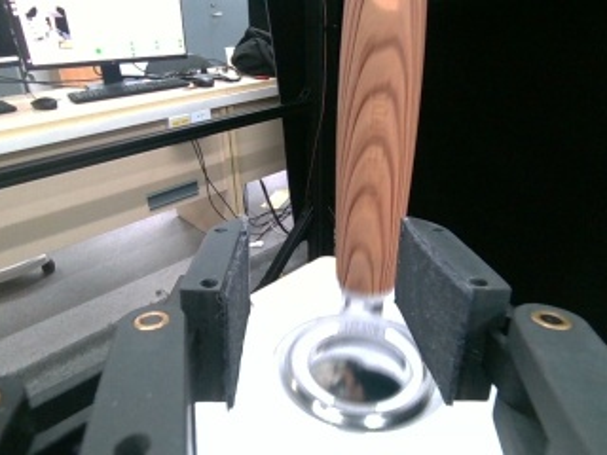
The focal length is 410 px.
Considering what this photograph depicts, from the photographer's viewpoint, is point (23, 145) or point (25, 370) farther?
point (25, 370)

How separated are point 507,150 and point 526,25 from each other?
30.4cm

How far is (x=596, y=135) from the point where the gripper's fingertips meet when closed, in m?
1.113

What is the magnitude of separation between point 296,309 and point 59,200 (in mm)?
1069

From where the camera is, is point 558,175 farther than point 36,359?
No

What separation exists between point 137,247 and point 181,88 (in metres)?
0.804

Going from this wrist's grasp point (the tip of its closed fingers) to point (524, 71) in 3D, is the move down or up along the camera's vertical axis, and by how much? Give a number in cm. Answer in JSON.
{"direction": "up", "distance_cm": 39.2}

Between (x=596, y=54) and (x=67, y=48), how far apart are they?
161.5cm

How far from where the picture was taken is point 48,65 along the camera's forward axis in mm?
1432

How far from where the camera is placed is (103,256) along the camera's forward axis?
187.7 cm

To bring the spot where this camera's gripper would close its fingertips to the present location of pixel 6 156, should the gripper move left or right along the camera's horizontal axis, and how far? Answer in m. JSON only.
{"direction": "left", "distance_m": 0.842}

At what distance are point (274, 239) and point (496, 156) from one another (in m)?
1.123

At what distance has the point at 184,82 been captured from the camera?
1619mm

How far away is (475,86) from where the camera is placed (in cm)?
113.3

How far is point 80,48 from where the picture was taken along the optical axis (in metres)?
1.481

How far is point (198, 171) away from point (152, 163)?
18.9cm

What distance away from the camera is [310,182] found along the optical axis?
1461mm

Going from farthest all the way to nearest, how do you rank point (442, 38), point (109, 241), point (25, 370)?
point (109, 241)
point (25, 370)
point (442, 38)

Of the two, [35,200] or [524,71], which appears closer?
[524,71]

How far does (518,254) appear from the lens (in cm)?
120.4

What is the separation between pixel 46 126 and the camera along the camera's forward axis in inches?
46.45

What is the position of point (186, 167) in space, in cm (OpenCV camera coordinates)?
(-44.9, -22.9, 155.8)

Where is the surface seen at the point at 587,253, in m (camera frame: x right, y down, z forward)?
(0.716, 0.065, 1.075)

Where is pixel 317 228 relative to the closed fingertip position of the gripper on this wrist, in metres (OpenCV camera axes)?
(0.046, -0.004, 1.390)

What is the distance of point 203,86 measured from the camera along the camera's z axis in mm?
1603

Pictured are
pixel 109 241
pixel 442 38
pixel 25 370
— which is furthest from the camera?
pixel 109 241

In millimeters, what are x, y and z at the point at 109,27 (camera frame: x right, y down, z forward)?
(-741, -763, 1521)
